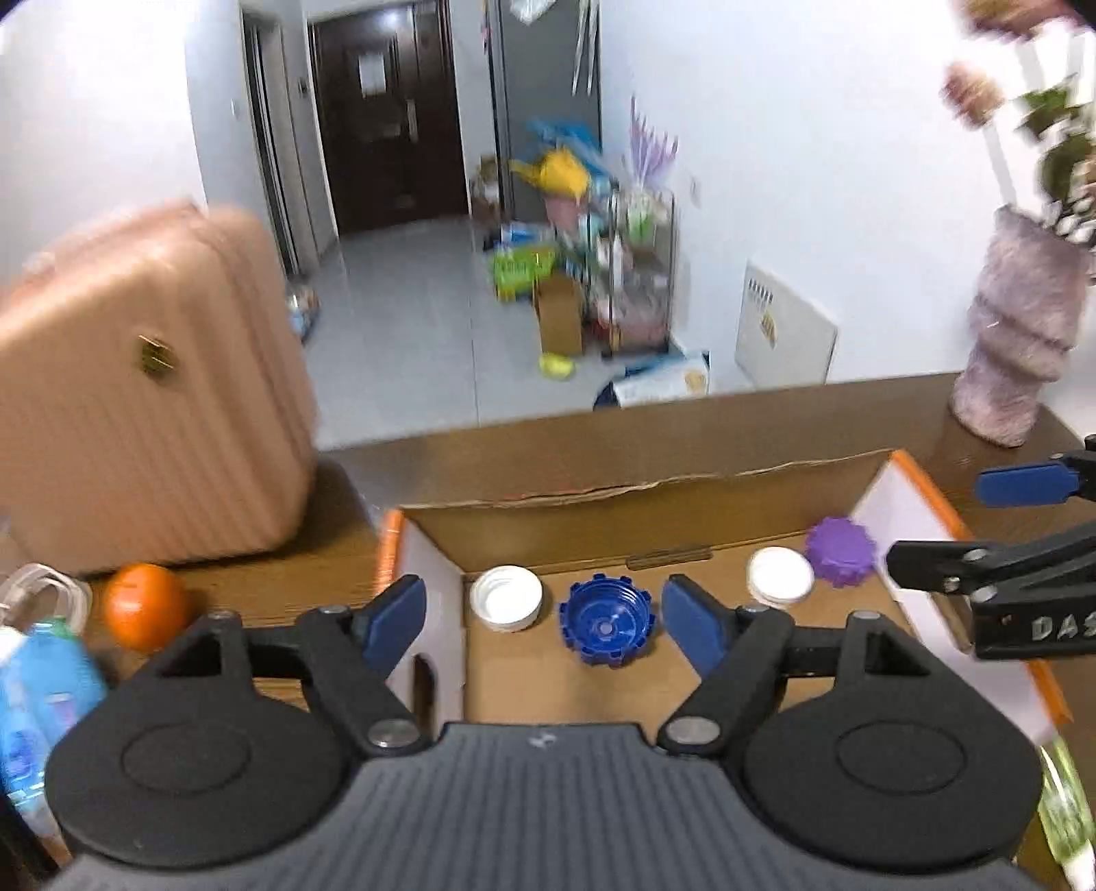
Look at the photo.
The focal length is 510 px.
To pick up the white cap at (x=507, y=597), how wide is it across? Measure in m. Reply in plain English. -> The width of the white cap at (x=507, y=597) is 0.044 m.
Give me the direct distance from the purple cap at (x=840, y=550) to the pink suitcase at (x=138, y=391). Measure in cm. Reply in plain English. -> The distance from the purple cap at (x=840, y=550) to the pink suitcase at (x=138, y=391) is 45.8 cm.
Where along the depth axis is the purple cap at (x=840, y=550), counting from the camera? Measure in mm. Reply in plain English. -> In camera coordinates, the purple cap at (x=840, y=550) has a depth of 298 mm.
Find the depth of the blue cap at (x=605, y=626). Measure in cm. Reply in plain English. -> Looking through the camera, the blue cap at (x=605, y=626) is about 27.4 cm away.
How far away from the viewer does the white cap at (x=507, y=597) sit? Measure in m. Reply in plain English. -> From where the picture was taken, the white cap at (x=507, y=597) is about 0.294 m away.
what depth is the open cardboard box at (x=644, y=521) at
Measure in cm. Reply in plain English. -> In camera coordinates, the open cardboard box at (x=644, y=521) has a depth of 31.0 cm.
